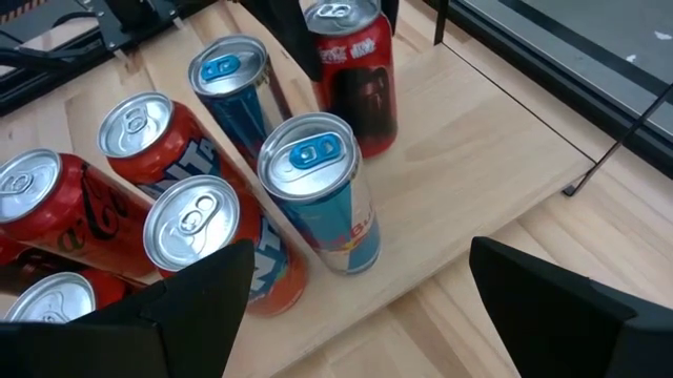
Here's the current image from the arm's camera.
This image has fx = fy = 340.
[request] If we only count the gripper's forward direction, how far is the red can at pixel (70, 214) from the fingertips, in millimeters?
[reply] Approx. 102 mm.
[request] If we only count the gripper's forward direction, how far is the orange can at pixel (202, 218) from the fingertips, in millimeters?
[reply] Approx. 66 mm.
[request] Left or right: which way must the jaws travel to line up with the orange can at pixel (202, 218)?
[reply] Left.
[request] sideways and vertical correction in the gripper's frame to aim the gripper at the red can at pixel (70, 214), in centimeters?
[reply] 17.9 cm left and 3.5 cm down.
